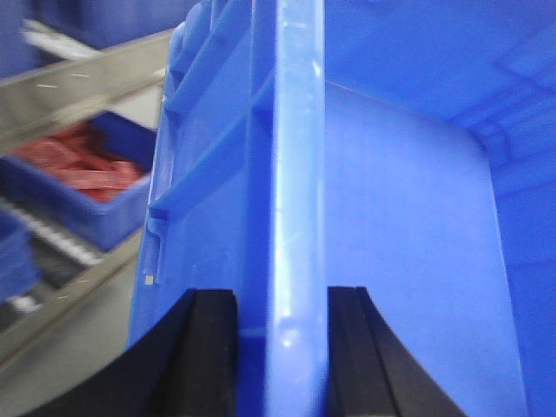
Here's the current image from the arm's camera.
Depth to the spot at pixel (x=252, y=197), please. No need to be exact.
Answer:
4 inches
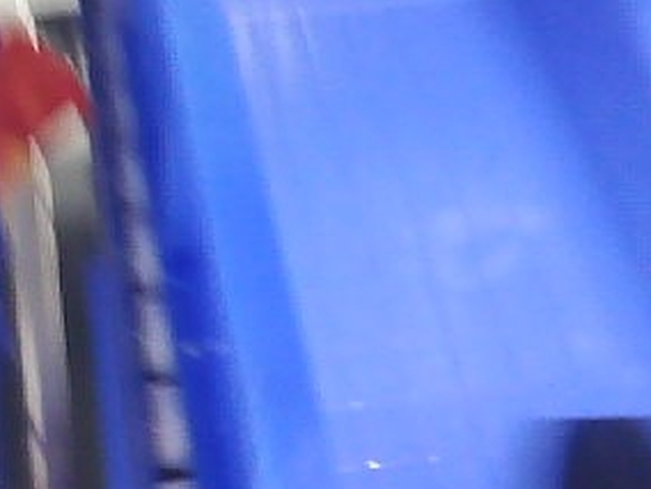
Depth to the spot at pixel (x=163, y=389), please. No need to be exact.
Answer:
15 inches
